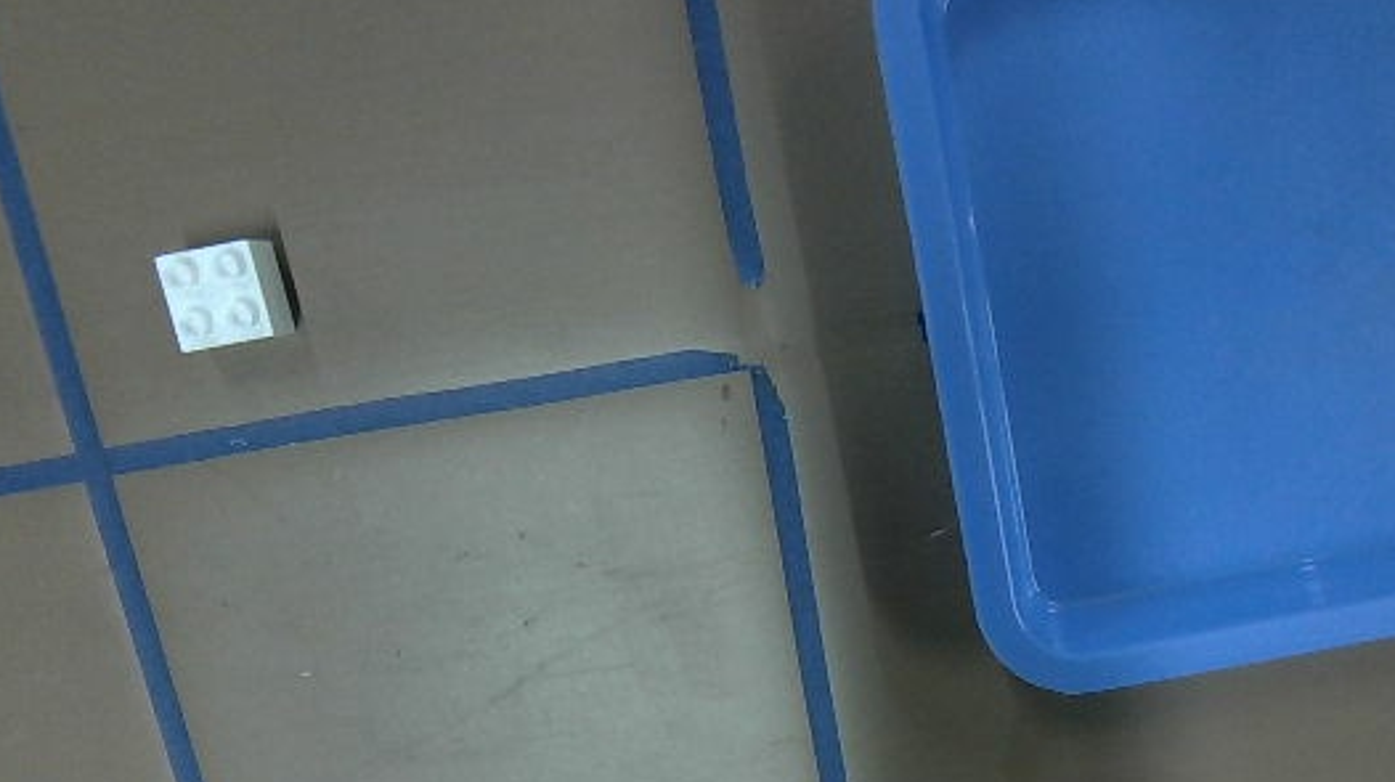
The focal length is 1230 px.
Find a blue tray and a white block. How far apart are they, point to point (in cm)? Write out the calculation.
Blue tray: pixel (1292, 197), depth ≈ 41.9 cm
White block: pixel (226, 298), depth ≈ 40.6 cm
Difference in the image plane ≈ 35.9 cm
Depth difference = 41.9 − 40.6 = 1.3 cm
Distance = √(difference in the image plane² + depth difference²) = √(35.9² + 1.3²) = 35.9 cm
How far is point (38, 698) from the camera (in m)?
0.46
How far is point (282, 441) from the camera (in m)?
0.44
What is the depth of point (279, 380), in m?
0.43
